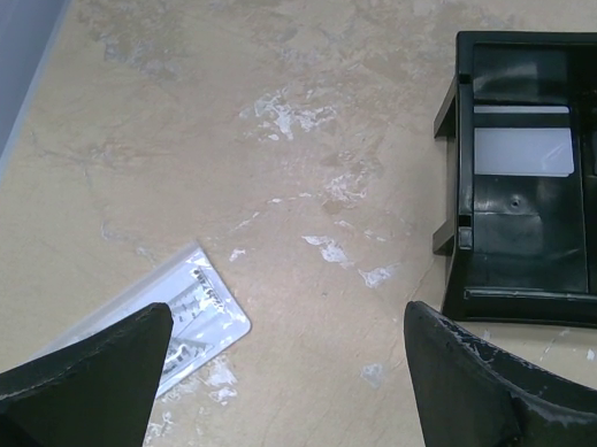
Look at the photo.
Question: Work out how far point 449,390 is from the camera's viewpoint. Reply in plain English.
Answer: In camera coordinates, point 449,390 has a depth of 9.9 cm.

Question: Is distance camera to point 561,252 smaller than 70 cm?
Answer: yes

Question: Is the white printed packet at 184,314 less than 20 cm out from the lens?
Answer: no

Question: So how far is the white printed packet at 184,314 from point 250,97? Reply in plain English.
Answer: The Euclidean distance from the white printed packet at 184,314 to point 250,97 measures 18.3 cm.

